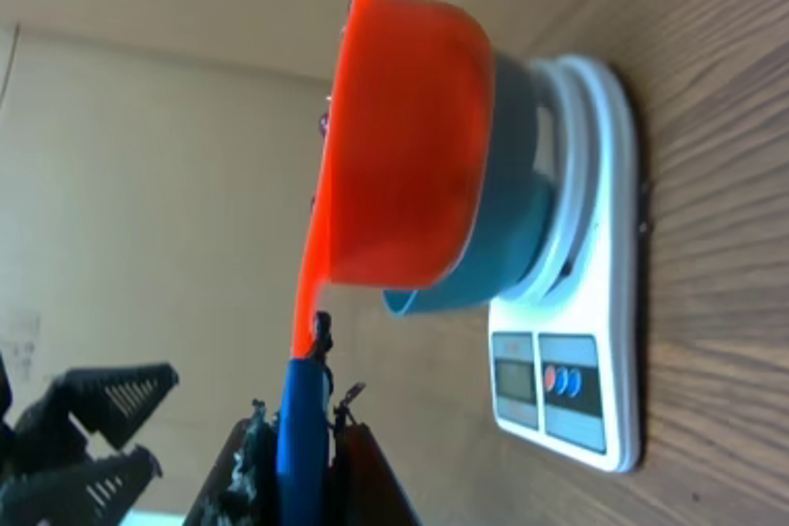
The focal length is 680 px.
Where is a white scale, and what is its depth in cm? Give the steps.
Location: (560, 317)
Edge pixels: (564, 59), (564, 454)
Span in the image = 454 - 59 = 395 px
Actual span ~ 21.1 cm
Depth = focal length * actual span / span in the image = 680 * 21.1 / 395 = 36.3 cm
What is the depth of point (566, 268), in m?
0.349
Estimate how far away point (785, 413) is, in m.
0.228
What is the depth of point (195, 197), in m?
1.184
